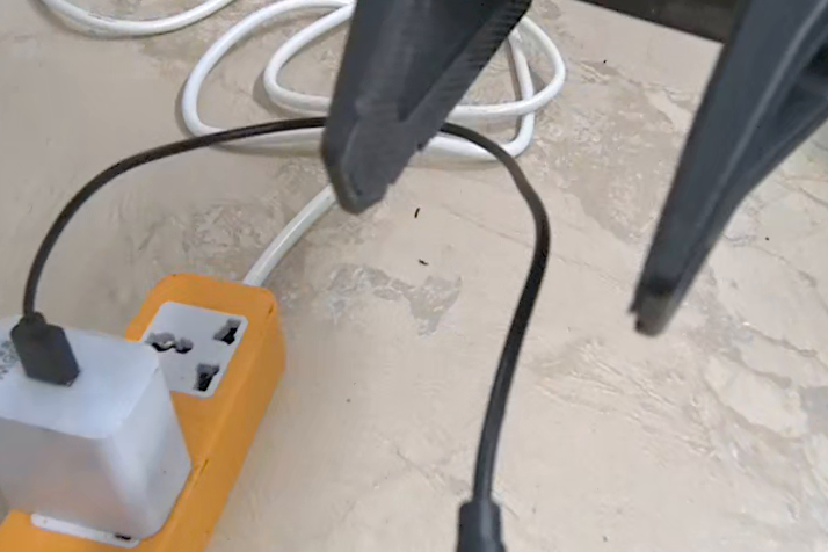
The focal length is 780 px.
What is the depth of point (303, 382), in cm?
30.6
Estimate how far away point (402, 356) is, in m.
0.32
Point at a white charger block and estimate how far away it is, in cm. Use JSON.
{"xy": [87, 459], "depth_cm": 20.2}
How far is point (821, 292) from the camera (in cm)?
36.0
